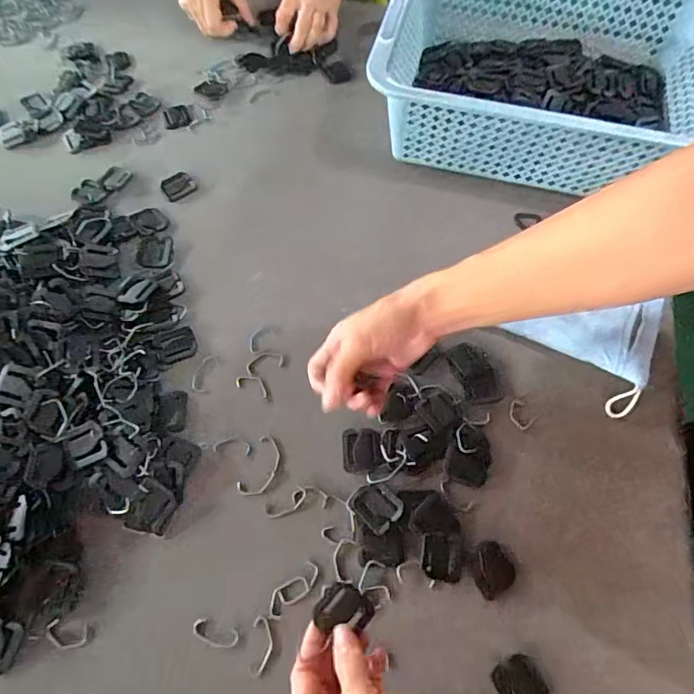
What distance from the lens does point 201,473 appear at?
0.435m

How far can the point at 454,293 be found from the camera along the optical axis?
0.355 meters

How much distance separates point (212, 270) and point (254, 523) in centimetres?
27.2

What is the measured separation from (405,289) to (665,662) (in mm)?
355

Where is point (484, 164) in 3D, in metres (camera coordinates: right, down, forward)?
(0.162, -0.217, 0.582)

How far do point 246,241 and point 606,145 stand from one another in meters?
0.399

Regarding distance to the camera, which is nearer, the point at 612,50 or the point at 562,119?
the point at 562,119

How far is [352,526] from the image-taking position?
1.370ft

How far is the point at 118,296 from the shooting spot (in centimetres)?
50.8

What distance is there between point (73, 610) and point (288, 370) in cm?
26.0

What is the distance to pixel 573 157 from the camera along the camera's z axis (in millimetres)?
540

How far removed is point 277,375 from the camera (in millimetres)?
479

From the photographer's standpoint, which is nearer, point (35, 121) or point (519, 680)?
point (519, 680)

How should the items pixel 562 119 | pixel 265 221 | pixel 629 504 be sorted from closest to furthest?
pixel 629 504, pixel 562 119, pixel 265 221

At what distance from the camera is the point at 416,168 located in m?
0.609

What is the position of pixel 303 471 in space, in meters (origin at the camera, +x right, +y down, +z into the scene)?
(-0.039, 0.111, 0.438)

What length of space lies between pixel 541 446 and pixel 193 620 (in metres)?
0.331

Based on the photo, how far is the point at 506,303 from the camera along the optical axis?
0.350 metres

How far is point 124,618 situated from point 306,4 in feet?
2.409

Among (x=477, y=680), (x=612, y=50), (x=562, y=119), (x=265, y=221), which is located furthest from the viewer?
(x=612, y=50)

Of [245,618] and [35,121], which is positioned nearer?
[245,618]

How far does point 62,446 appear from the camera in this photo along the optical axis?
1.400 feet

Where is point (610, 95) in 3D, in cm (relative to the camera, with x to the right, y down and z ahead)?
(33.7, -32.2, 62.9)
